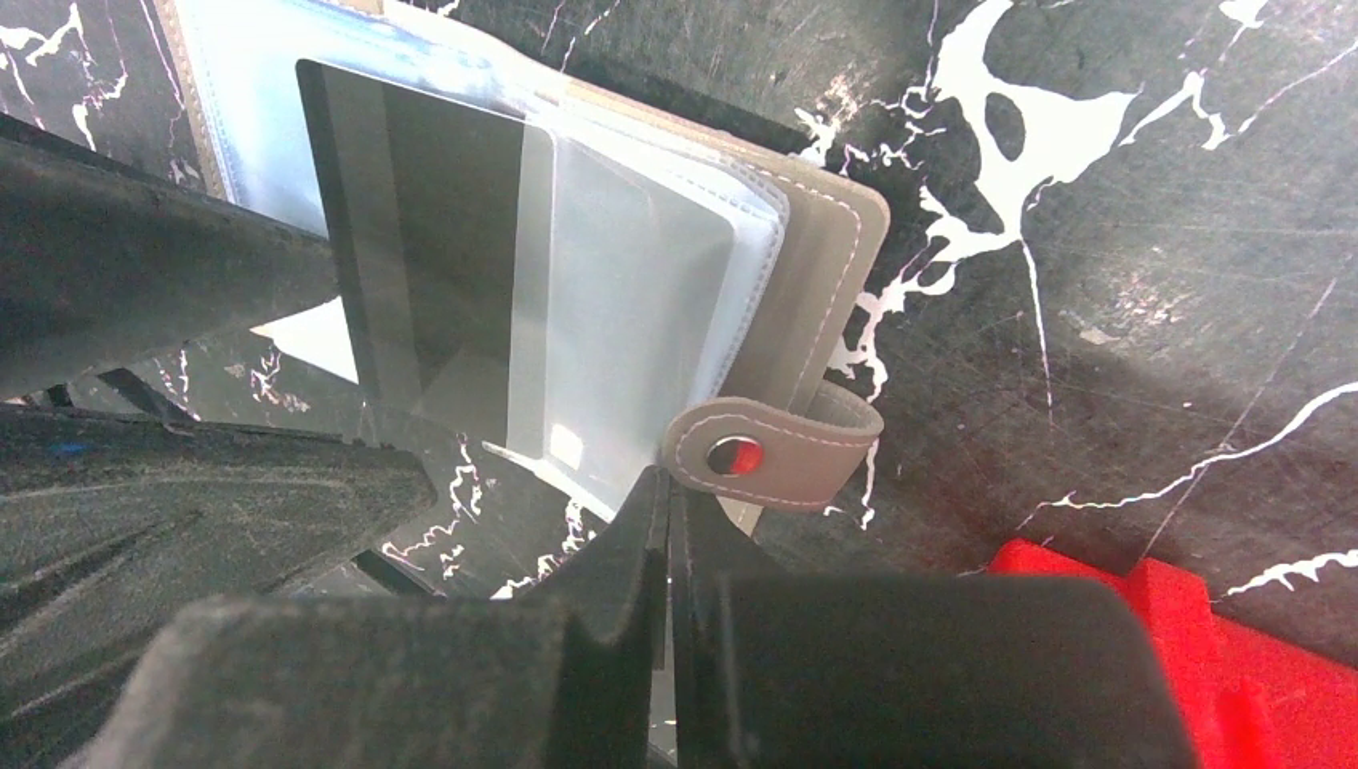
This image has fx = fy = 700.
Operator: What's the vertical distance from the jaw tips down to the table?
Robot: 16 mm
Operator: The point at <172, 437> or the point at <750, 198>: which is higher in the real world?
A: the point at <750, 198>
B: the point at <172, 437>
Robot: B: the point at <172, 437>
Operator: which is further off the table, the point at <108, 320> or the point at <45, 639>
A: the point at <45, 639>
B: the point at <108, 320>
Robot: A: the point at <45, 639>
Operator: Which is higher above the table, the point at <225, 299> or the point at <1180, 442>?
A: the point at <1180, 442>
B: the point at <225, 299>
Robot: B: the point at <225, 299>
